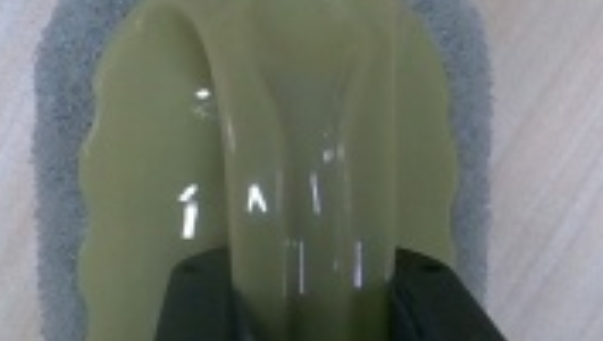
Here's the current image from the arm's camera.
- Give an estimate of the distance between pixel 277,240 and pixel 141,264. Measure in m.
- Roughly 0.022 meters.
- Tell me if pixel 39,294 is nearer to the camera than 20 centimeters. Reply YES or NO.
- YES
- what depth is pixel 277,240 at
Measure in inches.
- It's about 3.5 inches away.
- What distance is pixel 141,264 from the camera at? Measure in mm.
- Maybe 100 millimeters.
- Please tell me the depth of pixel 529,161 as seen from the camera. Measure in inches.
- 7.2 inches.
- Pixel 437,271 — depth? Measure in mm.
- It's 98 millimeters away.
